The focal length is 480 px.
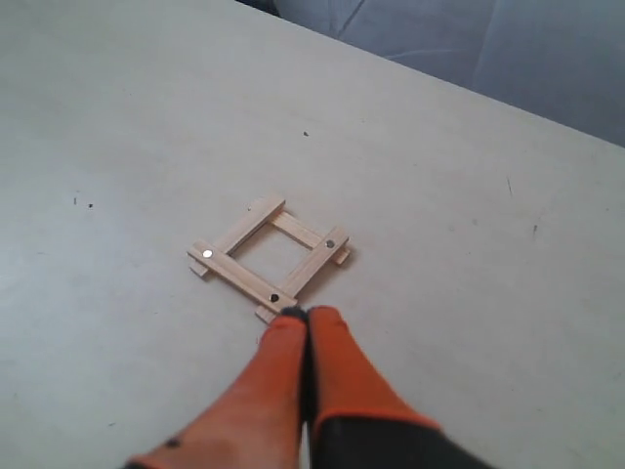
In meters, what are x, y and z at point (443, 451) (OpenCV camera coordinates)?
(0.017, 0.031, 0.063)

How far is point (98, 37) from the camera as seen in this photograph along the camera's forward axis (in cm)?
66.8

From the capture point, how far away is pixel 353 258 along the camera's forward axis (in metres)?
0.446

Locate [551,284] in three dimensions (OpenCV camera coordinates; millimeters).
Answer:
(215, 64, 435)

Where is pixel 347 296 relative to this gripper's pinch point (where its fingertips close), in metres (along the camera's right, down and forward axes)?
(0.032, 0.040, 0.300)

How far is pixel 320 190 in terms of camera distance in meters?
0.501

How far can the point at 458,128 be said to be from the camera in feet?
1.882

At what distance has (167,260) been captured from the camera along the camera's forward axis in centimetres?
43.6

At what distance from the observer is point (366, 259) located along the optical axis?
1.463ft

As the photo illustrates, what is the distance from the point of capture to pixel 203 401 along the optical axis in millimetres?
359

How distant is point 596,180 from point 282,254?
35.1 cm

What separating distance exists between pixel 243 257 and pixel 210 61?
0.323 meters

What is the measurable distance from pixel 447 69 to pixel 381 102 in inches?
9.19

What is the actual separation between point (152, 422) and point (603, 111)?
665mm

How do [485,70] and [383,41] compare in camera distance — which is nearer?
[485,70]

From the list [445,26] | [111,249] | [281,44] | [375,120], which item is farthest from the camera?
[445,26]

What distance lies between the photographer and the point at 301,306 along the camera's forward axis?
0.412 m

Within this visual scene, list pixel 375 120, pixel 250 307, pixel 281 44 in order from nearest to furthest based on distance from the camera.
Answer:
pixel 250 307 < pixel 375 120 < pixel 281 44

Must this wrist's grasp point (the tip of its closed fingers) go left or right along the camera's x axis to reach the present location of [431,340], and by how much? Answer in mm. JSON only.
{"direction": "right", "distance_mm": 99}

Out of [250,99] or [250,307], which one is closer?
[250,307]

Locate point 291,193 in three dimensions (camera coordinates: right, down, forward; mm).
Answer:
(-20, -21, 496)

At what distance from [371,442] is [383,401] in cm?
1.3

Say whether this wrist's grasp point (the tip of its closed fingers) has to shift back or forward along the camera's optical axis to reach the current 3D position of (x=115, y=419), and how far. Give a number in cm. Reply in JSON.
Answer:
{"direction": "forward", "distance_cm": 22.9}

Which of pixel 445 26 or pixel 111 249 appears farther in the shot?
pixel 445 26

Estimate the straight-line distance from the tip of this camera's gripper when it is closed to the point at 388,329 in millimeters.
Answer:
295

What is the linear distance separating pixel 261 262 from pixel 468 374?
7.75 inches

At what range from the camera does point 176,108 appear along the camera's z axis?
57.5 cm
